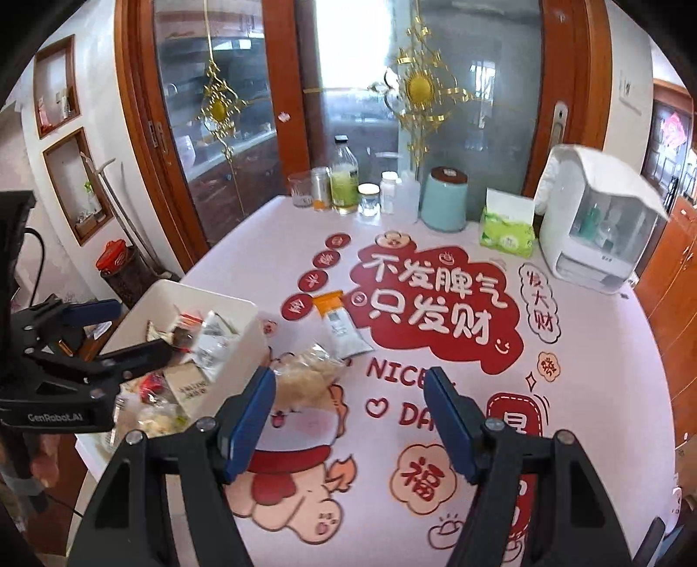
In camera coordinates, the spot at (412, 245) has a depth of 555 millimetres.
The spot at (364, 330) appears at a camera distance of 408 millimetres.
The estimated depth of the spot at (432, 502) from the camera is 228 millimetres.
